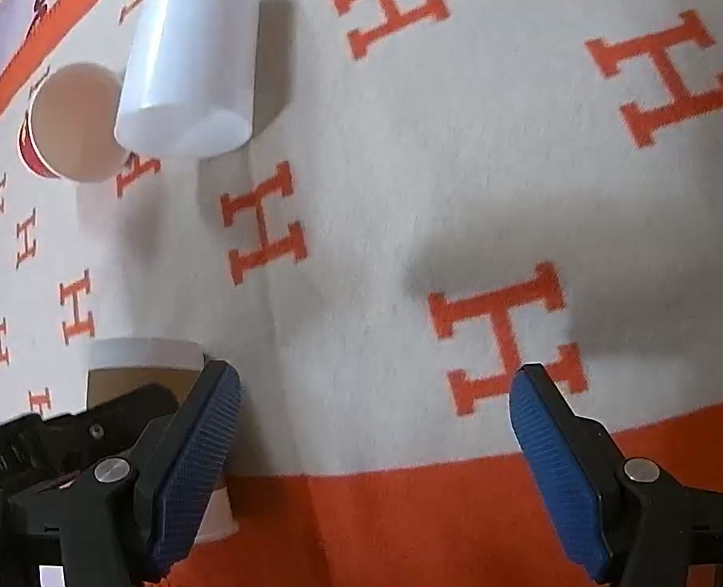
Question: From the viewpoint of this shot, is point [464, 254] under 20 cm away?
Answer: Yes

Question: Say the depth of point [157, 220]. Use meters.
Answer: 0.254

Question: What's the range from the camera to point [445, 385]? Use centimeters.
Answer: 17.1

